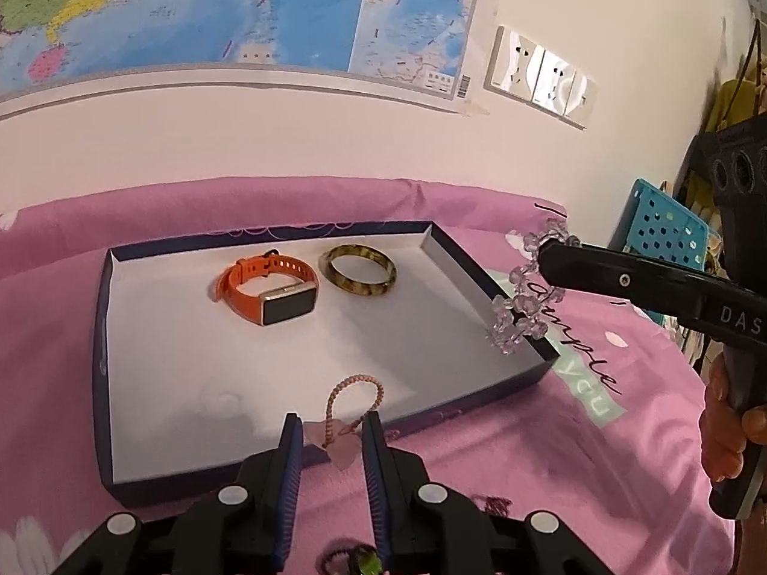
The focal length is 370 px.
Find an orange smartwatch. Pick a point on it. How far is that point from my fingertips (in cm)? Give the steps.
Where the fingertips would meet: pixel (329, 427), depth ≈ 13.1 cm
Orange smartwatch: pixel (290, 302), depth ≈ 24.6 cm
Forward = object depth − fingertip depth = 24.6 − 13.1 = 11.5 cm
Right of the fingertips ≈ -2.6 cm
Down from the fingertips ≈ -5.4 cm
Straight-line distance = √(forward² + right² + down²) = √(11.5² + (-2.6)² + (-5.4)²) = 13.0 cm
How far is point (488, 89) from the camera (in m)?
0.35
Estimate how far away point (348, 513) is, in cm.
16.9
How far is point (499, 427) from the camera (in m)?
0.22
